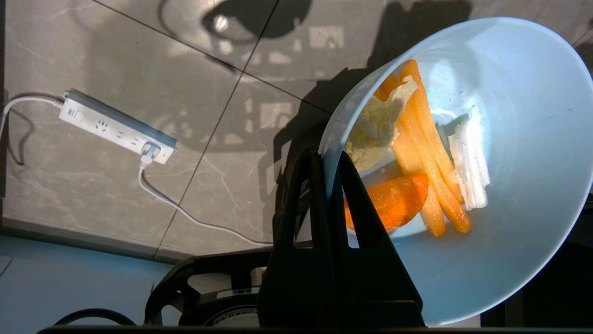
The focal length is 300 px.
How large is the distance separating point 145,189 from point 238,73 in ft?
1.22

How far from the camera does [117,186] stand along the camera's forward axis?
73.3 cm

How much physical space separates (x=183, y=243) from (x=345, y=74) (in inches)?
26.41

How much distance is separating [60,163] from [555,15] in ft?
3.58

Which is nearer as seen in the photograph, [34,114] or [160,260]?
[34,114]

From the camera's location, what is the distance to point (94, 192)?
29.01 inches

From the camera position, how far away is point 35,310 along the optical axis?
65.1 centimetres

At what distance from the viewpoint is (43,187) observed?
709 millimetres

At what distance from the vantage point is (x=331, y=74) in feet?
2.03

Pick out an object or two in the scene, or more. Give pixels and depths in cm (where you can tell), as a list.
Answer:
- dish (510, 260)
- white power strip (118, 128): 59.8 cm
- scraps (417, 163)

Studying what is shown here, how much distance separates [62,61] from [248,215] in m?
0.54

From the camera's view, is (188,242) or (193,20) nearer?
(193,20)

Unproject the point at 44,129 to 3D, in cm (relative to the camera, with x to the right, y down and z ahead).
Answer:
(-51.3, -8.7, 61.2)

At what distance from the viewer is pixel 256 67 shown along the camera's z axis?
58.9 cm

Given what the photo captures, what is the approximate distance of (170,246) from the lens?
912mm

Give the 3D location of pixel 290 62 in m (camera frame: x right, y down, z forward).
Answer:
(-0.010, -0.213, 0.591)

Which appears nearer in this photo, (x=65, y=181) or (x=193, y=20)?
(x=193, y=20)

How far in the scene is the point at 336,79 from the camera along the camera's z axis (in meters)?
0.63
